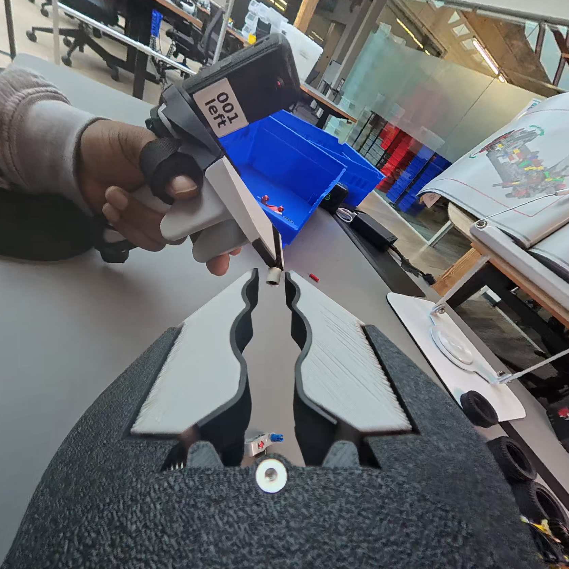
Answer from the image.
Q1. Can you estimate how far the point at (326, 234) is from the point at (450, 10) (m)? Round it.
A1. Best guess: 5.8 metres.

Q2. If you stretched a string from the point at (497, 126) straight to the point at (158, 33), how long would it be (m)? Round it.
A2. About 4.1 metres.

Q3. Say the depth of the point at (326, 234). [m] Round it.
A3. 0.5 metres or so.

